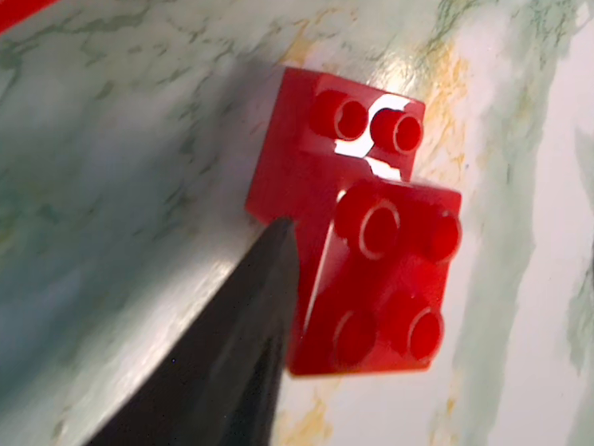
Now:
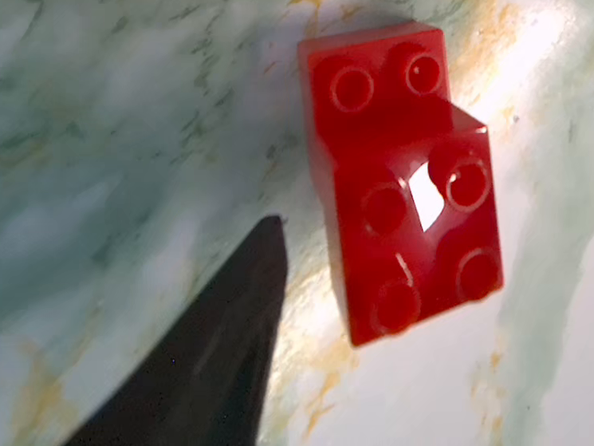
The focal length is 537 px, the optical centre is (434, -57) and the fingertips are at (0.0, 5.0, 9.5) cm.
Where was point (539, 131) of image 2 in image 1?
[484, 175]
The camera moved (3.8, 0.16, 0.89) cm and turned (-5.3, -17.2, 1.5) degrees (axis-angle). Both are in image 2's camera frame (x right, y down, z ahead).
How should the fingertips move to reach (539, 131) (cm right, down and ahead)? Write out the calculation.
Same point in image 1: (484, 175)
Lens distortion: small
With the camera's turn undone = (484, 175) rotated by (5.3, 17.2, -1.5) degrees = (658, 130)
Shift in x = 658 - 539 = 119 px
Pixels from centre = 658 - 434 = 224 px
Depth = (focal length * move right - pixels from centre * move ahead) / shift = (537 * 3.8 - 224 * 0.89) / 119 = (2040.6 - 199.36) / 119 = 1841.24 / 119 = 15.5 cm
Right of the camera: about 3.0 cm
Down from the camera: about 5.1 cm
From the fingertips = (right, down, depth) - fingertips = (3.0, 5.1, 15.5) - (0.0, 5.0, 9.5) = (3.0, 0.1, 6.0) cm
Is that point where the fingertips would close? no
